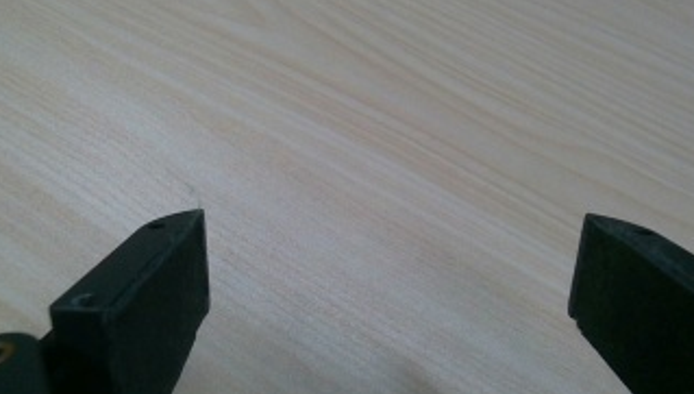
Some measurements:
- For this image, determine the depth of pixel (484, 138). In centimeters, please. Answer in JSON.
- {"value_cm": 18.3}
- Checking: how far is pixel (553, 327) from pixel (612, 153) in centimeters? Answer in JSON.
- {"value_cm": 9.0}
- how far between pixel (25, 122) and pixel (353, 310)
In centimeters, please. Answer in JSON.
- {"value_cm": 11.4}
- Pixel (25, 122): less than 9 centimeters from camera? Answer in JSON.
- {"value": false}
- Compared with pixel (612, 153), is pixel (292, 260) closer to the camera? Answer in JSON.
- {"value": true}
